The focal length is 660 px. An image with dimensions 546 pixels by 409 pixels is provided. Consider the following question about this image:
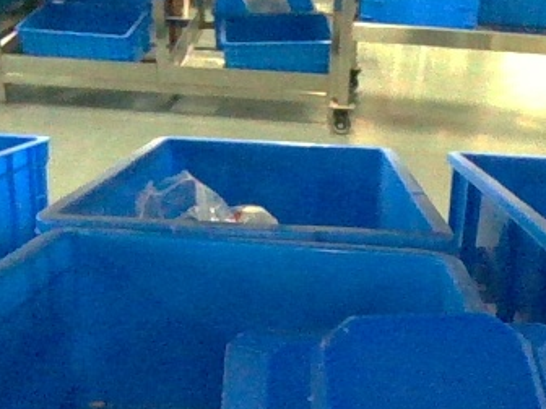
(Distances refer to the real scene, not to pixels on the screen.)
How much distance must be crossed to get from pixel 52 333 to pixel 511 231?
460mm

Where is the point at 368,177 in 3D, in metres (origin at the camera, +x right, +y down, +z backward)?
(0.138, -0.038, -0.957)

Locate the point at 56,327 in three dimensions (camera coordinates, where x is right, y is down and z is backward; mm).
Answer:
(-168, 96, -513)

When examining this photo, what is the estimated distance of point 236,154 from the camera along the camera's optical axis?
0.99m

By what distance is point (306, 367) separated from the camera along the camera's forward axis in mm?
74

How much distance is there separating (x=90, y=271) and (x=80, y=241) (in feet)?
0.09

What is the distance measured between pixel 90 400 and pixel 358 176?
53.4cm

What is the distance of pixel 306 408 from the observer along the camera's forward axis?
7.0 centimetres

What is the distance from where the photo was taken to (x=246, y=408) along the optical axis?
0.238 ft

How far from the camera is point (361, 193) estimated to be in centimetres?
96.2

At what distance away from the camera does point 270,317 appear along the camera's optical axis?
0.54m

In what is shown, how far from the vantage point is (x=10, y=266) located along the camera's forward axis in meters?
0.45

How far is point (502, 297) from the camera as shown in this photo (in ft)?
2.30

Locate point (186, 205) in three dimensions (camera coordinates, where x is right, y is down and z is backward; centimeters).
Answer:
(-9.7, 0.3, -75.8)

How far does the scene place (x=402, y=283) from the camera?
516mm
